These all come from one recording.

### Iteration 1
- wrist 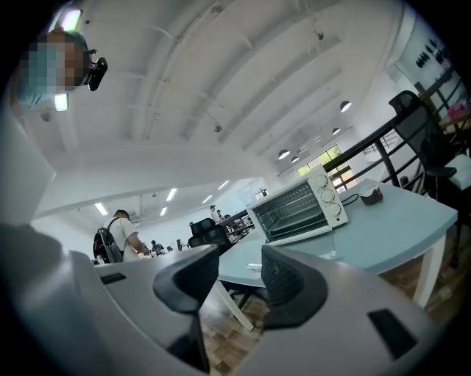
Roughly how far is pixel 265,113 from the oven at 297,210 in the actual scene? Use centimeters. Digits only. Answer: 416

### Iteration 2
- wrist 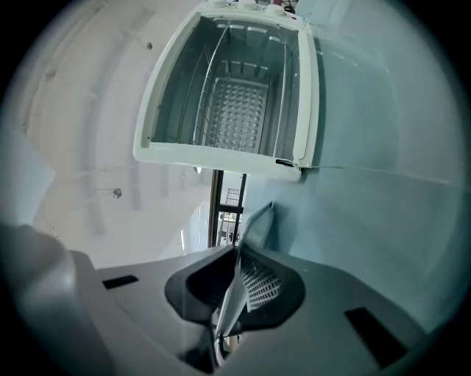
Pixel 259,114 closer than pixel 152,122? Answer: no
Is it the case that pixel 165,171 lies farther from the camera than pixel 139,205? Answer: yes
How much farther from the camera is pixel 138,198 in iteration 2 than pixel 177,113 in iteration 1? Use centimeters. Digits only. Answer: 59
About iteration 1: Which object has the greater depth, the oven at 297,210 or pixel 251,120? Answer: pixel 251,120
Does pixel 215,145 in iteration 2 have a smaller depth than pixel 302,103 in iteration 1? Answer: yes
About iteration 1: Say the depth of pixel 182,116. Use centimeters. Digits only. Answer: 238
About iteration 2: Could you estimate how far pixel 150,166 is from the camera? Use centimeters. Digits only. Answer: 315
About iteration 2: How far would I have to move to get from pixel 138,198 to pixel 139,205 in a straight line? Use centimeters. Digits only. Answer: 23
